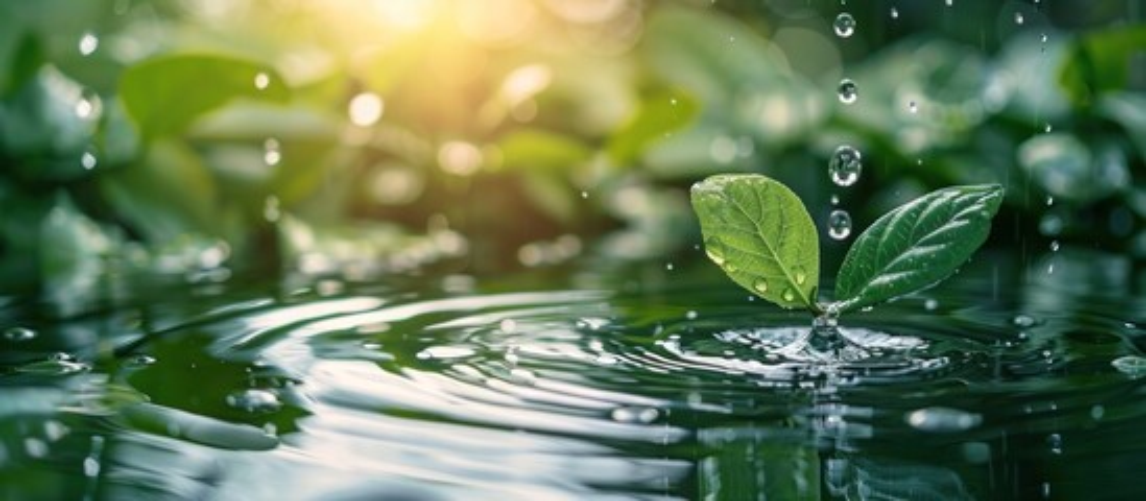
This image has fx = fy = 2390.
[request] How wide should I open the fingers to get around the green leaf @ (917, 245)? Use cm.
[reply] 1.5 cm
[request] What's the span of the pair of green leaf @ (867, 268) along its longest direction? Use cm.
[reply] 5.0 cm
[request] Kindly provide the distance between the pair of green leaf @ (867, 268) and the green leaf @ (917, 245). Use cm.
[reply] 1.1 cm
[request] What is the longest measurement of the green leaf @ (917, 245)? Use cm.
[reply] 3.6 cm
